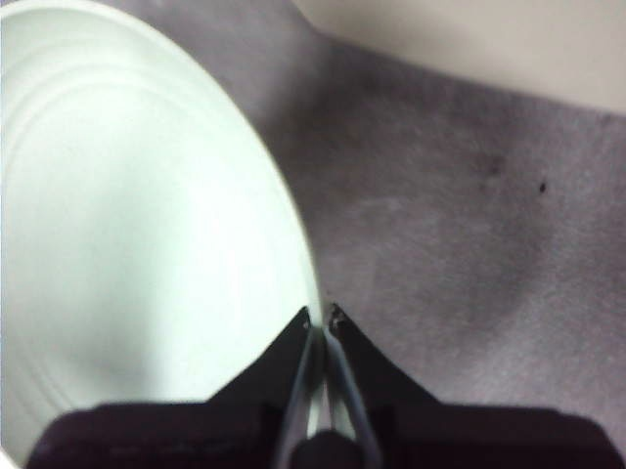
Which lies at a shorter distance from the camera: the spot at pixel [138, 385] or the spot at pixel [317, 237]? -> spot at pixel [138, 385]
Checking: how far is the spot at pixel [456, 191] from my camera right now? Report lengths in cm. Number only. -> 23.4
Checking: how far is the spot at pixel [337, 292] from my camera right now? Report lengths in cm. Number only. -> 25.2
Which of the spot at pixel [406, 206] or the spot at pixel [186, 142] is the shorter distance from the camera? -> spot at pixel [186, 142]
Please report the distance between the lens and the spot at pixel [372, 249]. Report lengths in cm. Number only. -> 24.6
